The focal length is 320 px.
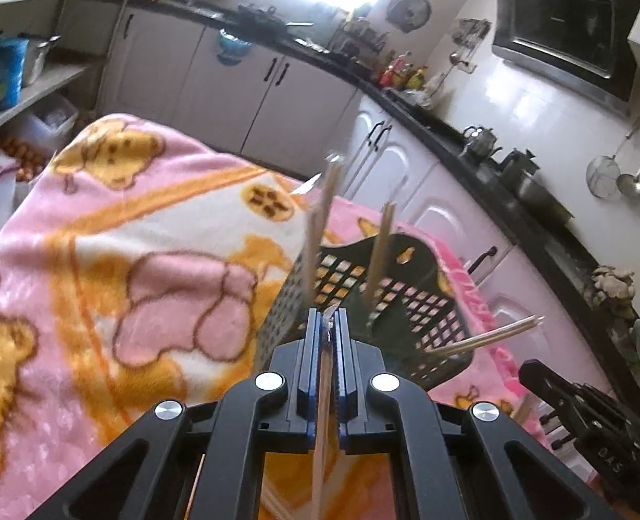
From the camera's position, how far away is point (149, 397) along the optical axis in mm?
215

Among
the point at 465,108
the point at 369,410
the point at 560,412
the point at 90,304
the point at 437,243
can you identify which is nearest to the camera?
the point at 369,410

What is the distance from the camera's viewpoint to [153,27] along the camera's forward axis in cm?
103.0

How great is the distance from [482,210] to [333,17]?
5.463 ft

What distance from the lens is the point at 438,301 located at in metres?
0.32

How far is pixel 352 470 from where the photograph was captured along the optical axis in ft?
0.82

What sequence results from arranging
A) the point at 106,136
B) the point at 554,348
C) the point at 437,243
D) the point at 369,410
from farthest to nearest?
the point at 437,243 > the point at 554,348 > the point at 106,136 > the point at 369,410

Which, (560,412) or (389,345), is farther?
(389,345)

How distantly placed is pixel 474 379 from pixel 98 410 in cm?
47.2

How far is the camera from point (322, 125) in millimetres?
1575

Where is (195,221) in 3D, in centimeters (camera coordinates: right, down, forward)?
(-16.1, -4.9, 39.1)

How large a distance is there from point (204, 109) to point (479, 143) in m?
1.26

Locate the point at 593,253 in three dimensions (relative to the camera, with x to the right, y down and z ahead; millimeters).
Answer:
(964, -7, 830)

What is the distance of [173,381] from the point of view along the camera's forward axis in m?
0.24

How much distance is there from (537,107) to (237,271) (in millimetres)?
1478

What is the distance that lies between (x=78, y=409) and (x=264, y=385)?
0.21 metres

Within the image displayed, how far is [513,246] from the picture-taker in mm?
627

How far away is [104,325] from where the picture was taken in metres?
0.23

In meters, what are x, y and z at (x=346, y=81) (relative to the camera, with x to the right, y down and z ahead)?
(0.128, -0.889, 1.428)

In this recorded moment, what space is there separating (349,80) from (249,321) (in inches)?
58.15

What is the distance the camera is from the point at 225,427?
63 millimetres

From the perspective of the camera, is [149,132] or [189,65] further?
[189,65]

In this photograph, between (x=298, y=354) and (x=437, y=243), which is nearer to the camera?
(x=298, y=354)
